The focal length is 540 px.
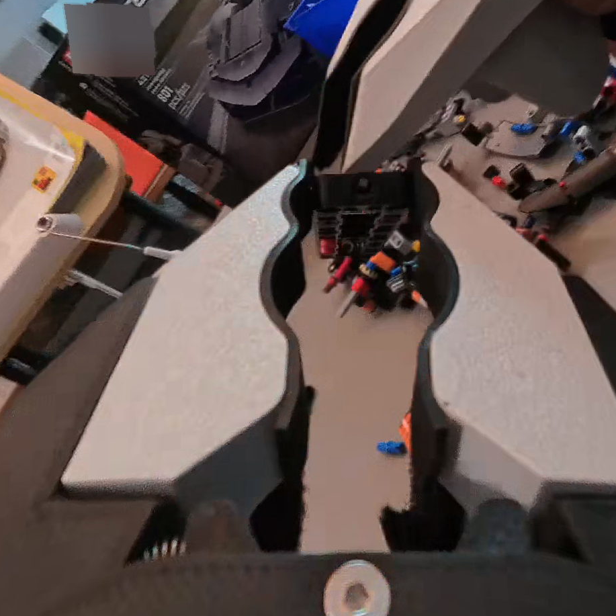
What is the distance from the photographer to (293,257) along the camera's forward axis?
10.6 centimetres

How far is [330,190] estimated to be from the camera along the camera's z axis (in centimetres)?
12.7

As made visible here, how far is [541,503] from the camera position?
64 mm

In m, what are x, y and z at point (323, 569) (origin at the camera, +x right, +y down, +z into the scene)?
(0.002, 0.024, 0.056)

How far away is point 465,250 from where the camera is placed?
3.80 inches

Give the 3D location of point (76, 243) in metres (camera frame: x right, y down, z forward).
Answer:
(-0.157, -0.050, 0.395)

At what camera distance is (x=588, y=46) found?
0.408ft

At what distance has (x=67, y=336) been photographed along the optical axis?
138.6cm

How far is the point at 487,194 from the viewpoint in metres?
0.30

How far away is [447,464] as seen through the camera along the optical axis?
0.07 meters

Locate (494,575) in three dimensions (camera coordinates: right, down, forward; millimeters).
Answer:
(18, 24, 54)

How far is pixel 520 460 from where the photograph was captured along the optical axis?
0.216 feet
